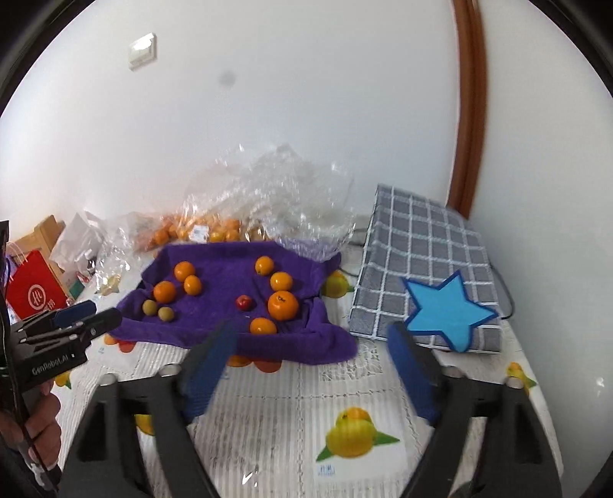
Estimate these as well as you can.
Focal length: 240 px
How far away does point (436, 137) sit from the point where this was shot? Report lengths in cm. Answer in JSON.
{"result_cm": 47.3}
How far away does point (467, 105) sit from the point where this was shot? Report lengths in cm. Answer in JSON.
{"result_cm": 37.9}
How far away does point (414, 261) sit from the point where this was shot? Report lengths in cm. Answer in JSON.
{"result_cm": 37.5}
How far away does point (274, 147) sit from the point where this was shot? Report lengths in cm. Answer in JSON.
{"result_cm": 49.7}
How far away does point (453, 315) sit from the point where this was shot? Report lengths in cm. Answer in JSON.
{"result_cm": 29.0}
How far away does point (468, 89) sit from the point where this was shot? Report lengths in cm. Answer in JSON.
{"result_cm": 35.2}
